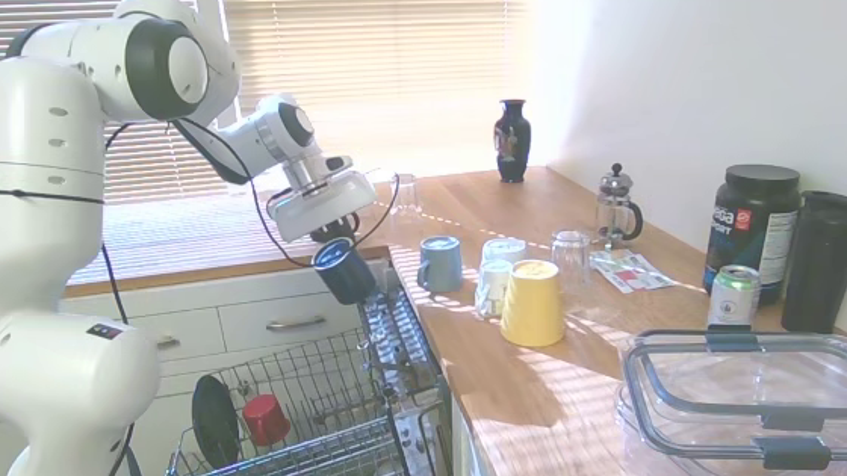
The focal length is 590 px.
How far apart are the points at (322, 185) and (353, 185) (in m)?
0.056
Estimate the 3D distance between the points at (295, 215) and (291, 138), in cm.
17.4
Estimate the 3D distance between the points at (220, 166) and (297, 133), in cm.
14.1
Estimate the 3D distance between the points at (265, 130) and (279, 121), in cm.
2.8
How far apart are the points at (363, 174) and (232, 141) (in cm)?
23.9
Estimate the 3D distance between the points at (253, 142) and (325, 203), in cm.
18.2
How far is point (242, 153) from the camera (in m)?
0.993
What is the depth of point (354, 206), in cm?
110.5
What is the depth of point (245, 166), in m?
1.007
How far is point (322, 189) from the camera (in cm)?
110.1
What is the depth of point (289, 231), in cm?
111.9
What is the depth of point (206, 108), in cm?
80.2
